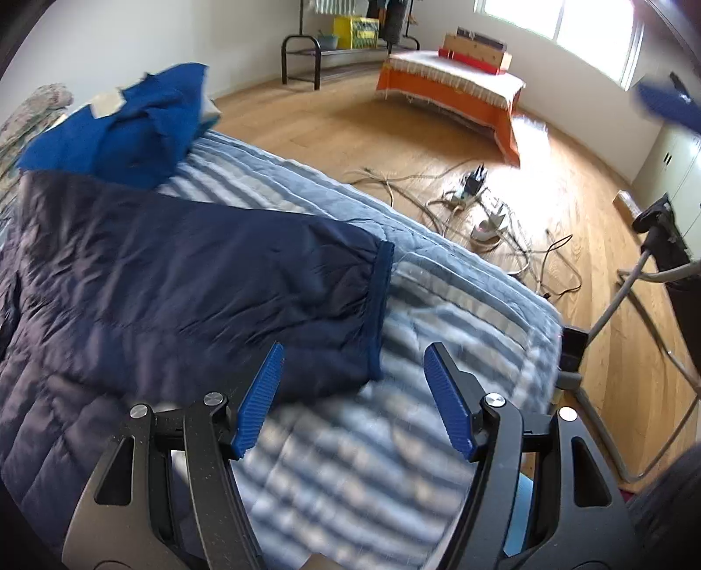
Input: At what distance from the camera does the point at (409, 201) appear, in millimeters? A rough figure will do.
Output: 762 mm from the camera.
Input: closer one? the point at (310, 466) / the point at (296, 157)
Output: The point at (310, 466) is the nearer one.
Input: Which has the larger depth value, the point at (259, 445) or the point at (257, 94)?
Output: The point at (257, 94), I'd say.
